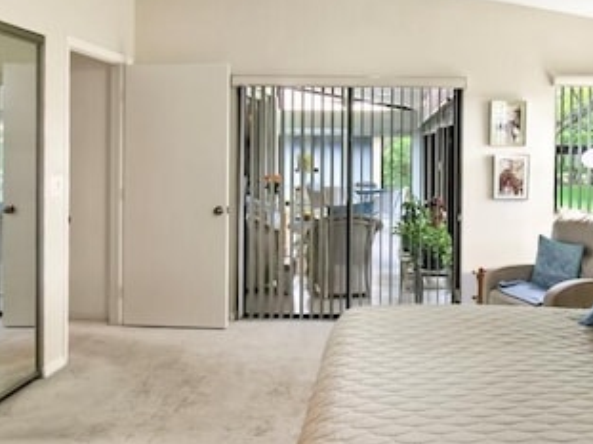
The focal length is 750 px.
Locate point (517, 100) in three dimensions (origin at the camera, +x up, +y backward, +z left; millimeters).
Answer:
(980, -5887, -1777)

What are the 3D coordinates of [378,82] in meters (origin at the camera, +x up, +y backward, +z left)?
(1.11, -5.98, -0.66)

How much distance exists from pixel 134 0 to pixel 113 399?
3.37 metres

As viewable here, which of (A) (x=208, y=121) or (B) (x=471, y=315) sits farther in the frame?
(A) (x=208, y=121)

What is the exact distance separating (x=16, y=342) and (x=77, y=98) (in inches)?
96.4

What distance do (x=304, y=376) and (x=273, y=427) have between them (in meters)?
0.93

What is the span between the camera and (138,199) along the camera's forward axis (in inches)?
238

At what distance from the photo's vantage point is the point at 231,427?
11.8 ft

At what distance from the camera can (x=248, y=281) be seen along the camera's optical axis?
626 centimetres

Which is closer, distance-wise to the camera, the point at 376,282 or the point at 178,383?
the point at 178,383

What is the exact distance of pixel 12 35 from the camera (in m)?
4.19

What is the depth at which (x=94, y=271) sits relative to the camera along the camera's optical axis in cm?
618

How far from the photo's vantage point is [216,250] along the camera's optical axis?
5933 mm

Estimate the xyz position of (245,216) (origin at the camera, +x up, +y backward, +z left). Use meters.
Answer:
(0.04, -6.23, 0.41)

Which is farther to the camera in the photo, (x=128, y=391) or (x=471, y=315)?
(x=128, y=391)

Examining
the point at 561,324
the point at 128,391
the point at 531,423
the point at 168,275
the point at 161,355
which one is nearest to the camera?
the point at 531,423

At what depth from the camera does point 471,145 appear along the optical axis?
5947 millimetres

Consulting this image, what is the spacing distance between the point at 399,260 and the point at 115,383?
2731 mm

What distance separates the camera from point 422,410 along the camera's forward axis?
1.77 metres

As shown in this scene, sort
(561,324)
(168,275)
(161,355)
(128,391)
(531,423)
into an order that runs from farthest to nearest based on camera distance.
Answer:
(168,275) → (161,355) → (128,391) → (561,324) → (531,423)

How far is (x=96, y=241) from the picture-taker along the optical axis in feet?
20.2

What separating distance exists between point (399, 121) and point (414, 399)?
459 cm

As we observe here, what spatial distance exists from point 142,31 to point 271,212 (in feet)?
5.78
